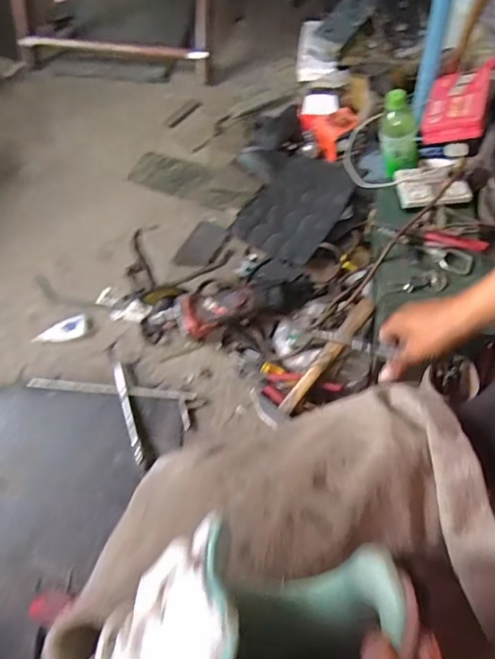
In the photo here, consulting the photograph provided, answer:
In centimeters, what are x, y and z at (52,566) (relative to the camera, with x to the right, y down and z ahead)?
(-25.0, 31.8, 66.7)

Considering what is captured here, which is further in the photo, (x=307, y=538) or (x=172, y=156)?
(x=172, y=156)

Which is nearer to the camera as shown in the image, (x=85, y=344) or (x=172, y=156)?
(x=85, y=344)

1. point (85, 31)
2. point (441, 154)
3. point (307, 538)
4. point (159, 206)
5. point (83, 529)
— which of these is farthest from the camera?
point (85, 31)

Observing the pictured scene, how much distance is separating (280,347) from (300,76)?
721mm

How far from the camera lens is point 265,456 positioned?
342 mm

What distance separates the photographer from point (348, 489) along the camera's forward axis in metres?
0.29

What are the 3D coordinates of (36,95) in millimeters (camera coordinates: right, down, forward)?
(-452, -518, 1142)

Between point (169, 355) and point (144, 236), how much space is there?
271 mm

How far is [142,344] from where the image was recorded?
0.85 m

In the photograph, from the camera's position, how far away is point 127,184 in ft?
3.44

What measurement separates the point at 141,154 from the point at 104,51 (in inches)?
11.48

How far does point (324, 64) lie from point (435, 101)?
387 mm

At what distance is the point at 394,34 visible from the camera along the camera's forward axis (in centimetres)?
99.1

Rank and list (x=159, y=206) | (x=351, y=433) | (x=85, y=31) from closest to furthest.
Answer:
(x=351, y=433), (x=159, y=206), (x=85, y=31)

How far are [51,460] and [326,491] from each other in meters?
0.57

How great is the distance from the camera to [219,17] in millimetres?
1316

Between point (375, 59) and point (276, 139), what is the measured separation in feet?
1.00

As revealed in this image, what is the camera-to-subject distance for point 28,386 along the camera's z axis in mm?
821

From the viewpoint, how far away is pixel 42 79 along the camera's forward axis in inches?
45.69

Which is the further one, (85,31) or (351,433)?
(85,31)

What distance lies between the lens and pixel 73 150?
1.09 metres

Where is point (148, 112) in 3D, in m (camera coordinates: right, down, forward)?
(-0.209, -0.494, 1.127)
